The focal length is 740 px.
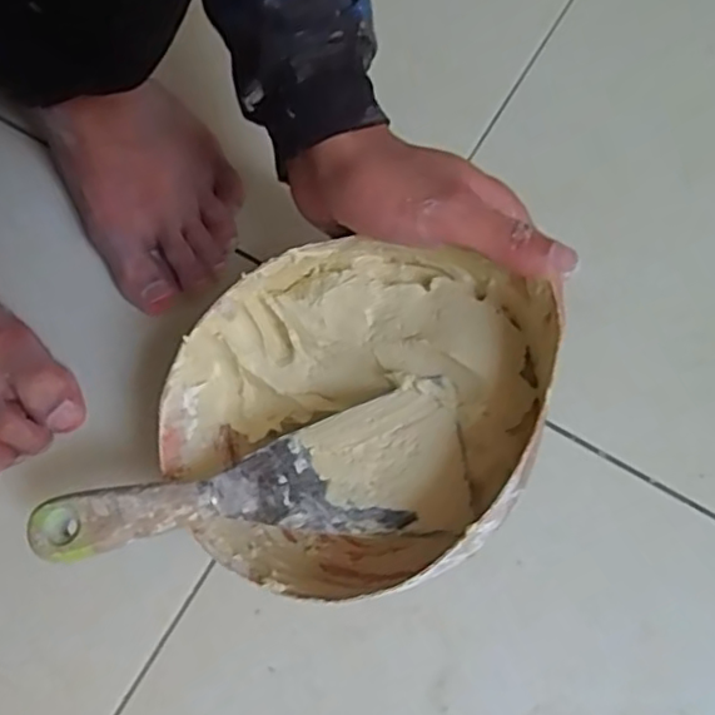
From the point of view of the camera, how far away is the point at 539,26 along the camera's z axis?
0.534 m

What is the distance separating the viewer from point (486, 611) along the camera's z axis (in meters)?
0.402

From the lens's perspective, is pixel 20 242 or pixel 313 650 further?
pixel 20 242

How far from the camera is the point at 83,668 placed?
0.399 m

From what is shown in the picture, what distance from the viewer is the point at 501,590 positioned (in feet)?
1.331

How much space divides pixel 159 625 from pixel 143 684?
3.0 cm

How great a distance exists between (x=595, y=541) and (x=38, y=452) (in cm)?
32.1

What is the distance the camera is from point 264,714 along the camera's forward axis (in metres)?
0.395

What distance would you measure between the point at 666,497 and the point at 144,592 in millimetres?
301

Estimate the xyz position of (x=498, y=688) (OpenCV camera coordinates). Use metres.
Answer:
(0.075, 0.176, 0.393)

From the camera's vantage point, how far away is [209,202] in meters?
0.467

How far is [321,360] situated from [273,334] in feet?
0.095

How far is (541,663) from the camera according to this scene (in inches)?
15.61

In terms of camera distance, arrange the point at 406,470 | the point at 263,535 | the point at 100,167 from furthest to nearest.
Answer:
1. the point at 100,167
2. the point at 263,535
3. the point at 406,470

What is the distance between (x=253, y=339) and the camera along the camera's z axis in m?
0.380

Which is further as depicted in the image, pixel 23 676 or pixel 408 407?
pixel 23 676

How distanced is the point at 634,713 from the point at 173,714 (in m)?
0.243

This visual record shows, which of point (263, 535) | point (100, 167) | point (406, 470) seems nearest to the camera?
point (406, 470)

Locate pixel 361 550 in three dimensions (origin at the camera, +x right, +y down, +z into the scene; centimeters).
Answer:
(0.2, 9.3, 35.7)

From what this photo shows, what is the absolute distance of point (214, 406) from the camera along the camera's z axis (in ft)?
1.277

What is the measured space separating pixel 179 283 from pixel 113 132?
0.318 feet

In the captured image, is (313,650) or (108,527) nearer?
(108,527)

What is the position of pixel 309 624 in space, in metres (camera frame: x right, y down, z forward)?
(-0.026, 0.145, 0.405)
